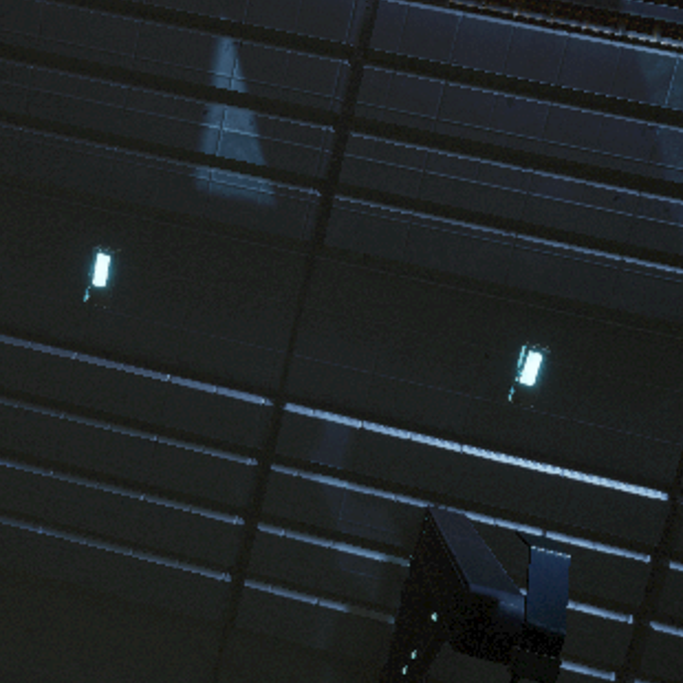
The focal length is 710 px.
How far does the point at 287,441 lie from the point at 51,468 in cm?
382

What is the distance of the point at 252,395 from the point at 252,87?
14.8 ft

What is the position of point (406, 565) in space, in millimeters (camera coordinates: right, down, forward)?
(944, 3423, 10584)

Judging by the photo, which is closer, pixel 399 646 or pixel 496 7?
pixel 399 646

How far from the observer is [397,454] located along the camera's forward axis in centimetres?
1056

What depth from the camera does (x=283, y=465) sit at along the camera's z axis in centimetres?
1062

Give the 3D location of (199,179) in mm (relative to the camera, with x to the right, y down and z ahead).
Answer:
(-2155, -2360, 10524)

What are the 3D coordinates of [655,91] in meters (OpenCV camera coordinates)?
(4.27, -3.40, 10.60)

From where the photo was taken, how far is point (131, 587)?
10.5m

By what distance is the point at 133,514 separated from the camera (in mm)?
10518

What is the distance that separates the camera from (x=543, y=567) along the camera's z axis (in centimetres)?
631

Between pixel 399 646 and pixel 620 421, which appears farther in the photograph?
pixel 620 421

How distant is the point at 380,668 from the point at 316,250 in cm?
660

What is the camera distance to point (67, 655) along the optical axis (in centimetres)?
1072

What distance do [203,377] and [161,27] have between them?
5.19 metres

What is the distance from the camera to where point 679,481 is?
10.9m

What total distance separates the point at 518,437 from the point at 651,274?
9.62ft

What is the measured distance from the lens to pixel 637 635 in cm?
1075

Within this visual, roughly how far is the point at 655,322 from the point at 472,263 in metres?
2.73

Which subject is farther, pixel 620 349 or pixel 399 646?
pixel 620 349

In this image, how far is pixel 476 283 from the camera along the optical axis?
10635 millimetres
